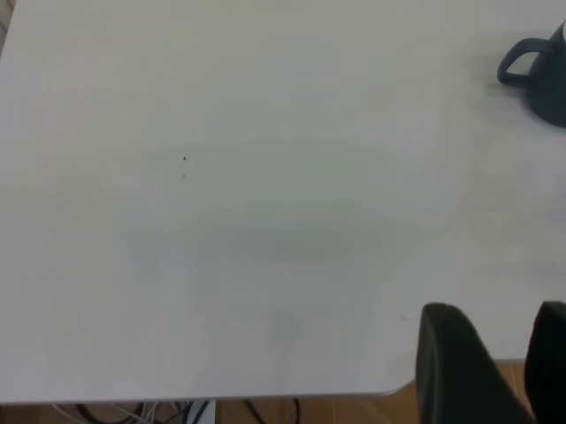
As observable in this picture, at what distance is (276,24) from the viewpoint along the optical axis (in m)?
0.631

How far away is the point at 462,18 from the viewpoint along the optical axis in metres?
0.625

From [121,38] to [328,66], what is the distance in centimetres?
24.1

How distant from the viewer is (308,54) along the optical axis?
24.03 inches

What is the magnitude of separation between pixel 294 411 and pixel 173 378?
1.082 m

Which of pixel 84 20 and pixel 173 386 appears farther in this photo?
pixel 84 20

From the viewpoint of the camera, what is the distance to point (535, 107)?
56.1cm

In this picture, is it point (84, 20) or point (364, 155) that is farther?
point (84, 20)

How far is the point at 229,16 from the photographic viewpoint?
2.095 feet

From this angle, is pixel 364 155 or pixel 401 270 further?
pixel 364 155

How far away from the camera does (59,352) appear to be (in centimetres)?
47.8

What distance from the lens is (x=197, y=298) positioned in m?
0.494

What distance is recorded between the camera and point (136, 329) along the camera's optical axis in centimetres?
48.4

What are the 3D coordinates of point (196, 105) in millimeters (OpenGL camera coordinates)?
(-99, 122, -586)

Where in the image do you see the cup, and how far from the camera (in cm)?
(541, 65), 52.9 cm

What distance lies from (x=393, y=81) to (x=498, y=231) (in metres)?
0.198

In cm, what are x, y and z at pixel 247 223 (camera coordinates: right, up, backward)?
(-4.1, -0.4, -52.4)

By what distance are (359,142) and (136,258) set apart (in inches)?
9.84
